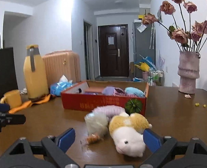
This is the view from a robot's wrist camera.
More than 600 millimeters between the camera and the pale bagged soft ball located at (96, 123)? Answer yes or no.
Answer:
no
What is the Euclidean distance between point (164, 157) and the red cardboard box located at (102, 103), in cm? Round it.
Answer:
38 centimeters
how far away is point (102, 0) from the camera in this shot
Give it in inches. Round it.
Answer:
133 inches
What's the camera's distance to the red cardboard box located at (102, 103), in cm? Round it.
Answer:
43 centimeters
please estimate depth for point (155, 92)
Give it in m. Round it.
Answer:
0.65 meters
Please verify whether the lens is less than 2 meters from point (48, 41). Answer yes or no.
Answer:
no
